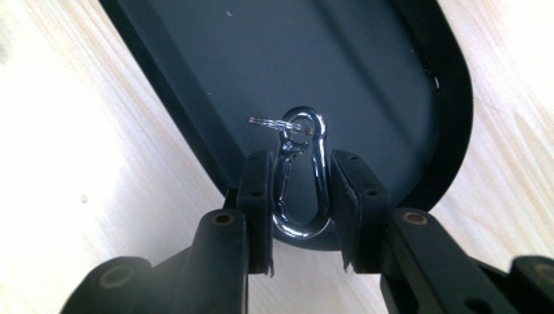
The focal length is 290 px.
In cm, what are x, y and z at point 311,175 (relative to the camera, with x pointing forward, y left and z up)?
(18.8, -2.3, -1.3)

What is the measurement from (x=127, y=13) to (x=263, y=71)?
0.094 meters

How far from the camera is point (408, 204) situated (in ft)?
0.589

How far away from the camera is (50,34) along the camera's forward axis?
180mm

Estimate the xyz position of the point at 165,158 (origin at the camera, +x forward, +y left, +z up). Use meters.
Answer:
(0.187, 0.073, -0.002)

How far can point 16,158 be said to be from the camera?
0.186m

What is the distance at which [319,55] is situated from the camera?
181 mm

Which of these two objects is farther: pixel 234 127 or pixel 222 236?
pixel 234 127

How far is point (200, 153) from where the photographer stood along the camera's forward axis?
18.6cm

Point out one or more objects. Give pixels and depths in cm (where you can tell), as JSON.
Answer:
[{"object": "small ring", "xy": [269, 122]}, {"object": "clip", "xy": [302, 177], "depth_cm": 18.8}, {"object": "tray", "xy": [366, 79], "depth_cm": 18.2}]

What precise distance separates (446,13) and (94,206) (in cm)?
26.0

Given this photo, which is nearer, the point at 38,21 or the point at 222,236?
the point at 222,236

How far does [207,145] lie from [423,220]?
144 millimetres

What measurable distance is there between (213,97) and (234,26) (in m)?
0.046

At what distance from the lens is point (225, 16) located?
179 mm

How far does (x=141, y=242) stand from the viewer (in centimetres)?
19.0

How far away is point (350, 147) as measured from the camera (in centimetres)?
18.6

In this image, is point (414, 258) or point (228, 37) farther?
point (228, 37)
